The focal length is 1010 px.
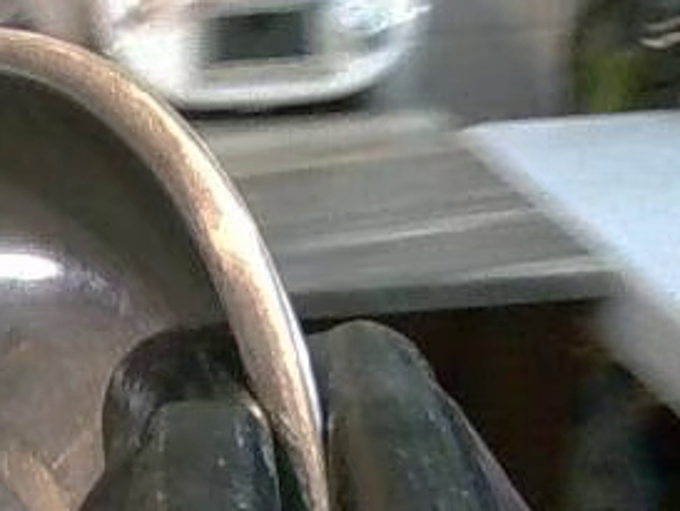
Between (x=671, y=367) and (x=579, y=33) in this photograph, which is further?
(x=579, y=33)

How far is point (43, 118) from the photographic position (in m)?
0.123

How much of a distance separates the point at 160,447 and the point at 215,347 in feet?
0.061

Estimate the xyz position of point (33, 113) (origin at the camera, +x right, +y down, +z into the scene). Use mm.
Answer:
(-38, -18, 123)

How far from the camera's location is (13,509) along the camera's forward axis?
0.140 meters

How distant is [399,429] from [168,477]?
18mm

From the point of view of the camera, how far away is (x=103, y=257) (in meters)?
0.142

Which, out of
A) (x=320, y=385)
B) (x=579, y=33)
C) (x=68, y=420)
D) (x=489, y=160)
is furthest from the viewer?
(x=579, y=33)

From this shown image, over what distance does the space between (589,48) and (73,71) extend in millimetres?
992

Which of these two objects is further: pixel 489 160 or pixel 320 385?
pixel 489 160

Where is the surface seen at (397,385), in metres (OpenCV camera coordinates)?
(0.004, 0.010, 0.082)

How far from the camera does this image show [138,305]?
0.454 ft

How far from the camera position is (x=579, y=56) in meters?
1.068

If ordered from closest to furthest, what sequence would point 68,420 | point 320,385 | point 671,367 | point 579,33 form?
point 320,385 → point 68,420 → point 671,367 → point 579,33

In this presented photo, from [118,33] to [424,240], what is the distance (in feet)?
1.337

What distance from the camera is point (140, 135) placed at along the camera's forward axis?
10.0cm

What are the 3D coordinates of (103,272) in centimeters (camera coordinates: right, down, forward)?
(-3.4, 0.2, 14.3)

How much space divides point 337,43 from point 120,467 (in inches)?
31.12

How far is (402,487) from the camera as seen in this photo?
0.230ft

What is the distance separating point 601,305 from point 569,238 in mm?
51

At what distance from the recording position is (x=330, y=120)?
82.4 centimetres

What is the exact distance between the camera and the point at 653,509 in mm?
896

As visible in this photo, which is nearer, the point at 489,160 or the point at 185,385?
the point at 185,385
